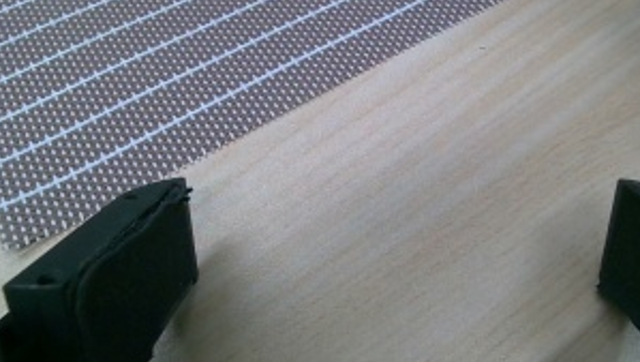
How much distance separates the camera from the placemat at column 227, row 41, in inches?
5.1 inches
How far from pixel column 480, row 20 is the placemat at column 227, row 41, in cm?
7.1 centimetres
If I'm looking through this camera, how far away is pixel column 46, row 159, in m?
0.117 metres
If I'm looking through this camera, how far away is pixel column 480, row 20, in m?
0.128 metres
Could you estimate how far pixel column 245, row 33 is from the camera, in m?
0.131 metres
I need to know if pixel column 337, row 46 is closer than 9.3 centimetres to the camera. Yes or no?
No
